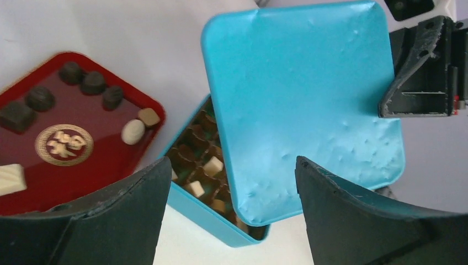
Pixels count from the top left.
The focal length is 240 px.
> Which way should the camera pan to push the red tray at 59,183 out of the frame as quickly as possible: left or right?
right
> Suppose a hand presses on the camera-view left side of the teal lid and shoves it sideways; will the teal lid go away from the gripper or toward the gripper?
away from the gripper
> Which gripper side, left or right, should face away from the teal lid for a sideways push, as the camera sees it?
left
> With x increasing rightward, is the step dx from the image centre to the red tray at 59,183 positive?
no
